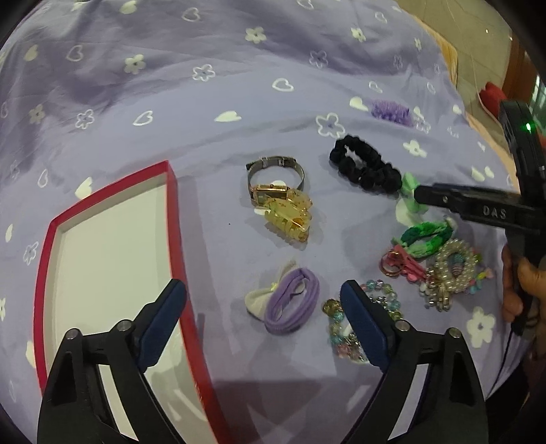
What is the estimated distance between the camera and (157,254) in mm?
172

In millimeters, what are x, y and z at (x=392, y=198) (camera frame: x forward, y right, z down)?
(198, 141, -28)

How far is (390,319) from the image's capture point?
7.0 centimetres

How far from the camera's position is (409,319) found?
5.12 inches

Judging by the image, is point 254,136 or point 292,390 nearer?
point 292,390

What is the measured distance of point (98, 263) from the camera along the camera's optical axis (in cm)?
17.1

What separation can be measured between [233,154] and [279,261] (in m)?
0.136

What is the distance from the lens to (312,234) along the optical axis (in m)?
0.180

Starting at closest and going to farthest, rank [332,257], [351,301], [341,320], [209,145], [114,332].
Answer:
1. [114,332]
2. [351,301]
3. [341,320]
4. [332,257]
5. [209,145]

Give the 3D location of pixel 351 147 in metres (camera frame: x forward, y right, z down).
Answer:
(0.201, 0.094, -0.083)

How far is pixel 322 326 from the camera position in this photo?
136mm

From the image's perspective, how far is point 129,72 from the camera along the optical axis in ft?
0.831

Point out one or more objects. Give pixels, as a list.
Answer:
- purple band (290, 307)

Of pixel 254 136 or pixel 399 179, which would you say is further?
pixel 254 136

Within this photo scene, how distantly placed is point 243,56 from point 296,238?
1.242 feet

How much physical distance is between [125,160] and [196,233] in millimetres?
176

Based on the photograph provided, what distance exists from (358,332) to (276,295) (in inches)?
2.63

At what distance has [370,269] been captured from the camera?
0.523 feet
